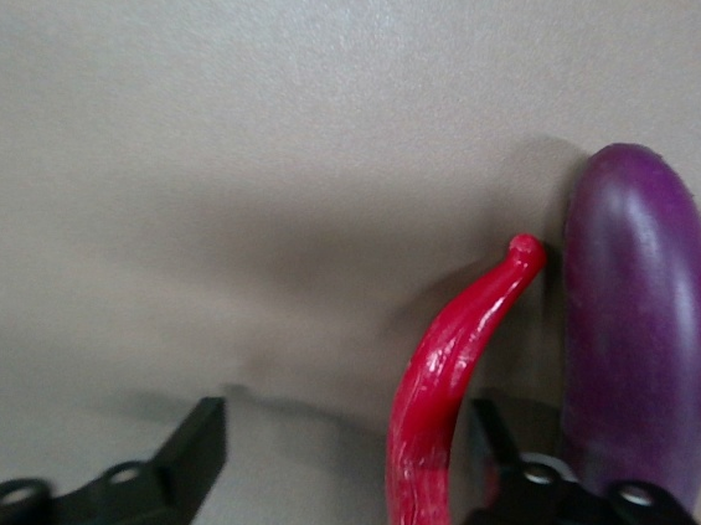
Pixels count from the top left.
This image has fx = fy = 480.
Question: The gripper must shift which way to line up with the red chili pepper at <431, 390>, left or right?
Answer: Right

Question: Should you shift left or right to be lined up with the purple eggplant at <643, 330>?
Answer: Right

